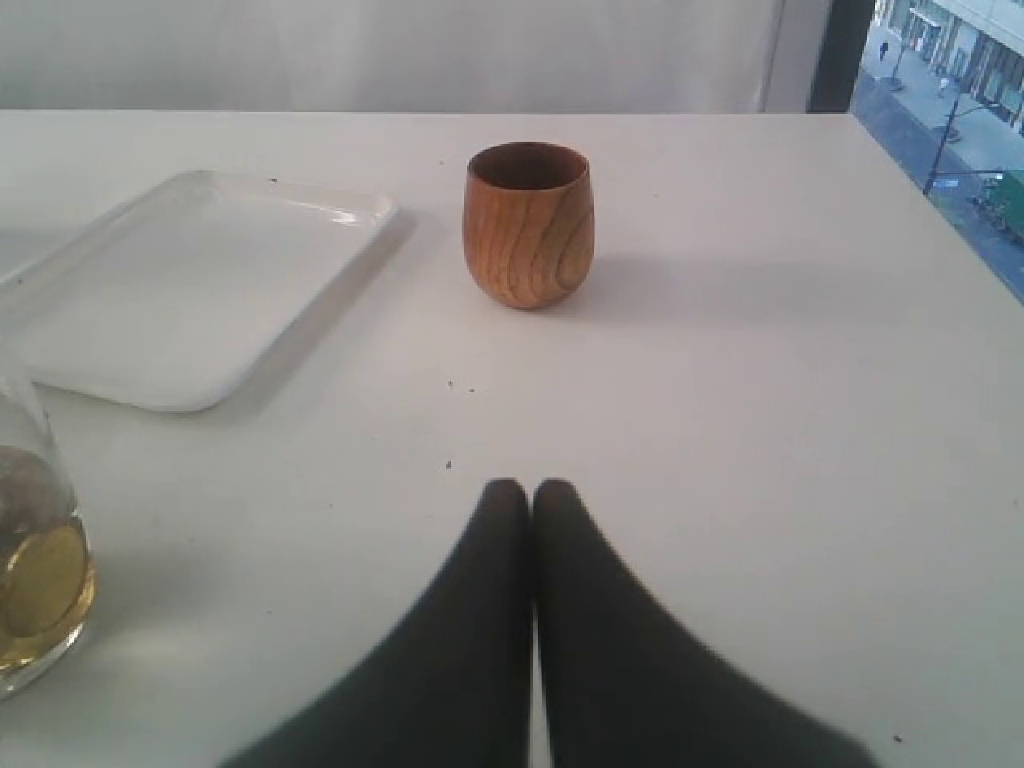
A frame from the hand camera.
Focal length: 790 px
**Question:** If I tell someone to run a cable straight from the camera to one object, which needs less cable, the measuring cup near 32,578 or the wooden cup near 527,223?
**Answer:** The measuring cup

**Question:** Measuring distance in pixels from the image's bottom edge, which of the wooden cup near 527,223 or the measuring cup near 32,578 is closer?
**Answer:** The measuring cup

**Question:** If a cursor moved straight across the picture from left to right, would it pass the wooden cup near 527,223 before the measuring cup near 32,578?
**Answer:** No

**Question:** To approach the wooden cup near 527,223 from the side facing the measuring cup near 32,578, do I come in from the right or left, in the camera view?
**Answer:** Left

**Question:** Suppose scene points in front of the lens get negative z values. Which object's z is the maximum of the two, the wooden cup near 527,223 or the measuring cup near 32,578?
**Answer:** The measuring cup

